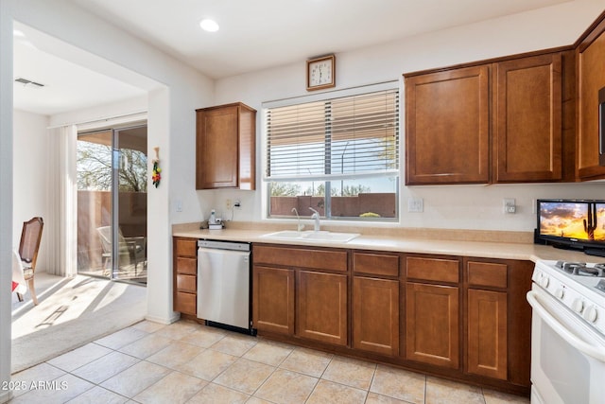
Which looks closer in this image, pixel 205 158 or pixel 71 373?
pixel 71 373

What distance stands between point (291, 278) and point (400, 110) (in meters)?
1.83

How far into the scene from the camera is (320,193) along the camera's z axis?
3.19 meters

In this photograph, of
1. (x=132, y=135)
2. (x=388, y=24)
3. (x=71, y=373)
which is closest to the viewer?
(x=71, y=373)

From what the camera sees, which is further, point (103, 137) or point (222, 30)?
point (103, 137)

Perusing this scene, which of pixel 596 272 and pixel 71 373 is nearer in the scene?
pixel 596 272

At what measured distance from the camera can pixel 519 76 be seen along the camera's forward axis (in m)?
2.04

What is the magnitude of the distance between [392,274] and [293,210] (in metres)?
1.48

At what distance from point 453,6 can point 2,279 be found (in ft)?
12.0

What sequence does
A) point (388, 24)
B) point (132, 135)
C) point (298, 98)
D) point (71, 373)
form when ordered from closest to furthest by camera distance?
point (71, 373) < point (388, 24) < point (298, 98) < point (132, 135)

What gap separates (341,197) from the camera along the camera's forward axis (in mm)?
3086

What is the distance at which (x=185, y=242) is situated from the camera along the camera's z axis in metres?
2.98

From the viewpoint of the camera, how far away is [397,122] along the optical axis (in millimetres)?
2781

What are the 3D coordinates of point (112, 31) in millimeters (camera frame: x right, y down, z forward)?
(-1609, -1444, 2473)

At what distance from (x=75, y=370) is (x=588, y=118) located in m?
3.84

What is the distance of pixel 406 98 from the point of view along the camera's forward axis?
2375mm

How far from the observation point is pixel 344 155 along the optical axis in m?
3.04

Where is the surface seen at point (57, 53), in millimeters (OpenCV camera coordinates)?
(-1941, -1174, 2305)

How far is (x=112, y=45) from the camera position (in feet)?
8.11

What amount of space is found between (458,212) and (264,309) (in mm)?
1889

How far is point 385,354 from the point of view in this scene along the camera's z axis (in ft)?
7.07

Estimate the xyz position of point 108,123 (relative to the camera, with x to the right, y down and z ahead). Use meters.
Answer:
(-2.93, -1.18, 4.39)

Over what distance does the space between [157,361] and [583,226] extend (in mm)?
3207
